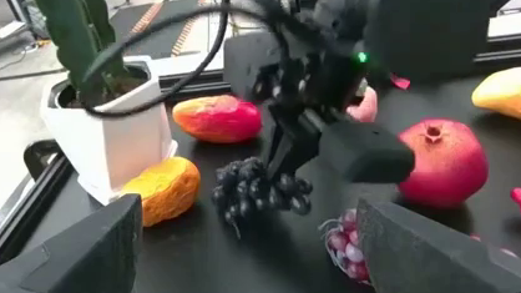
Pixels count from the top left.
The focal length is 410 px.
> Which of the mango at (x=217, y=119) or the red pomegranate-like fruit at (x=448, y=178) sits with a smaller gap to the image's lower border?
the red pomegranate-like fruit
> Sweeping your eyes across this photo in one direction, from which side, left or right, should you start so that the red pomegranate-like fruit at (x=448, y=178) is seen before the mango?
right
> Does the mango fail to be nearer the lens than the red pomegranate-like fruit at (x=448, y=178)?
yes
> Someone told to hand over the right one of the mango and the red pomegranate-like fruit at (x=448, y=178), as seen in this photo, gives the mango. Was that wrong?
yes
> If you ran a tape measure from the lens to each object, which of the mango or the red pomegranate-like fruit at (x=448, y=178) would give the larger reading?
the mango
